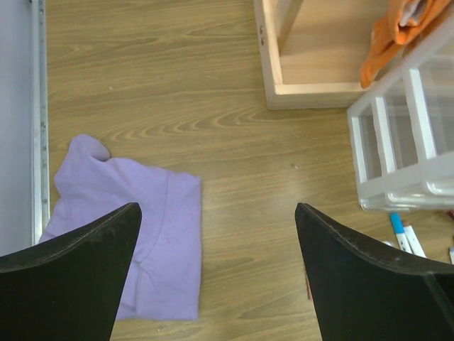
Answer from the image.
Q: Which side of the purple cloth near (95,184) do I nudge, left or right, so it ends up closer to the middle of the image?
A: left
Q: Would it be wrong to say the gripper is to the right of the blue cap near (394,217) in the wrist camera image?
A: yes
